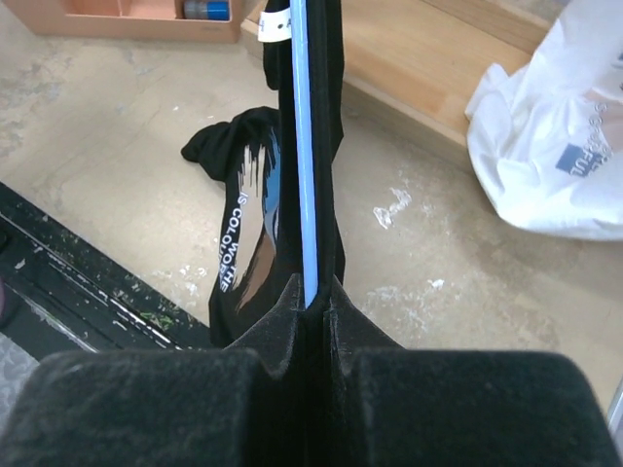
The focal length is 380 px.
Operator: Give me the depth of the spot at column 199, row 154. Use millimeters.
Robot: ~522 mm
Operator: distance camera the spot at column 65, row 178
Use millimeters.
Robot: ~536 mm
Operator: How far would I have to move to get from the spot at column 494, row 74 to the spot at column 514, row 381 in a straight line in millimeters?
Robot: ~620 mm
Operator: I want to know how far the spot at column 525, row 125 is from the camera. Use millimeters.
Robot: ~470 mm
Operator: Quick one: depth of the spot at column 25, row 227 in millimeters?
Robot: ~525 mm
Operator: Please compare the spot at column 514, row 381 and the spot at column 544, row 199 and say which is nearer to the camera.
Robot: The spot at column 514, row 381
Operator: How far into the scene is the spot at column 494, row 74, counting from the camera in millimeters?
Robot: ~547 mm
